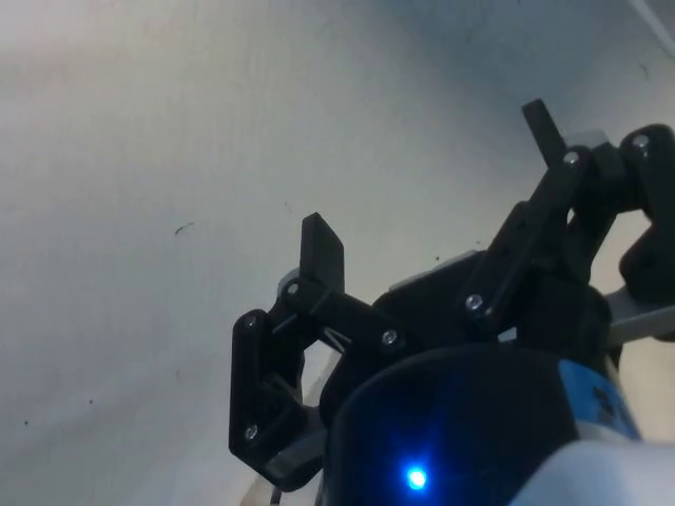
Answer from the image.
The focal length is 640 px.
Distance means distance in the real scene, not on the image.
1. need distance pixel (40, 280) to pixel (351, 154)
About 10.2 in
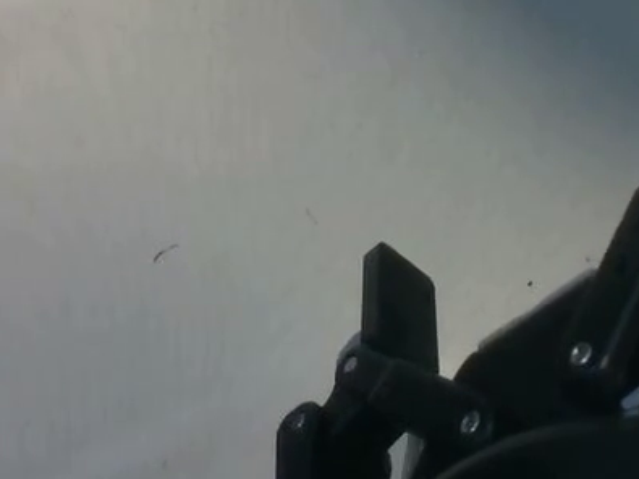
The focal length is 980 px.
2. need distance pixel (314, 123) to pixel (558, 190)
About 5.3 in
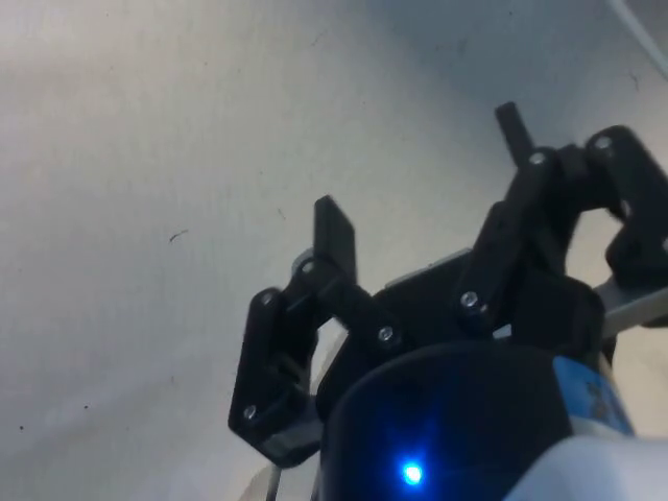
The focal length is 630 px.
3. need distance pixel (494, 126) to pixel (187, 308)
About 10.8 in
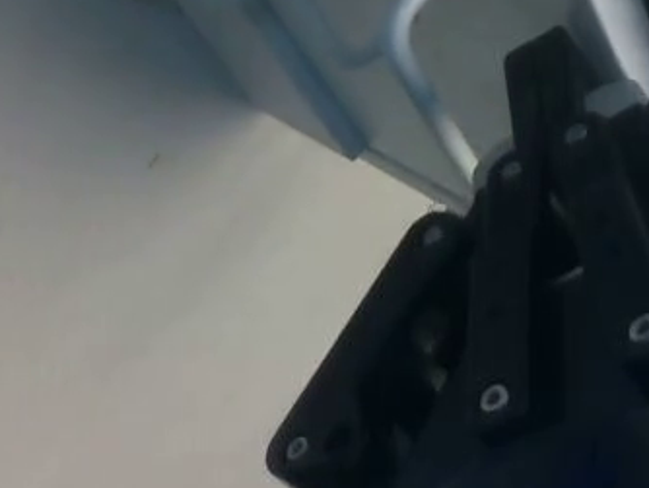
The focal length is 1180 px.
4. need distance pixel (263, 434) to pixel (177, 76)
About 9.0 in
